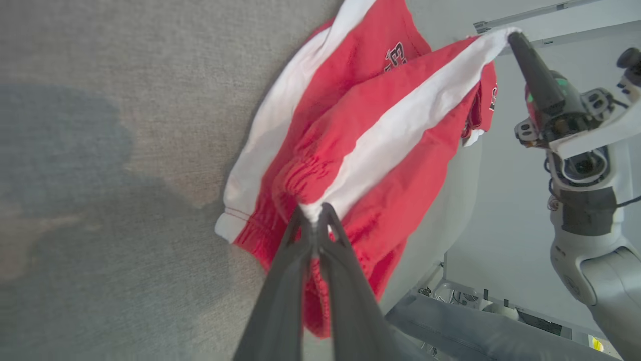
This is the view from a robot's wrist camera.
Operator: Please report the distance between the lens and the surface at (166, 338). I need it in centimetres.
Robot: 13.8 centimetres or so.
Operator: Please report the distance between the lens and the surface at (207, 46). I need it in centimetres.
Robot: 13.8 centimetres or so.
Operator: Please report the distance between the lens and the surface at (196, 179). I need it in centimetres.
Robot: 14.4 centimetres or so.
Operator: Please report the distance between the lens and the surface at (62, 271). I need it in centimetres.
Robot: 10.3 centimetres or so.
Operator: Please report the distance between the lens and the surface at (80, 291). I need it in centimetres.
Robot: 10.8 centimetres or so.
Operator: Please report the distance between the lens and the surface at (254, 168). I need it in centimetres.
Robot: 15.0 centimetres or so.
